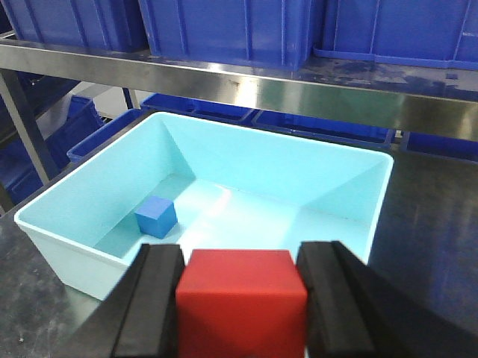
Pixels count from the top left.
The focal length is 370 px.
If you stood facing the lens, would the red cube at pixel column 241, row 298 be on your right compared to the blue cube at pixel column 157, row 219? -> no
I want a half-size crop that includes the blue cube at pixel column 157, row 219. Which half do I discard, left or right? -> right
Suppose a laser rangefinder on the camera measures both. Which reflection returns sooner, the red cube at pixel column 241, row 298 or the blue cube at pixel column 157, row 219? -> the red cube
Pushing the blue crate at pixel column 95, row 24 rightward: does that bring it nearer the image centre? -> yes
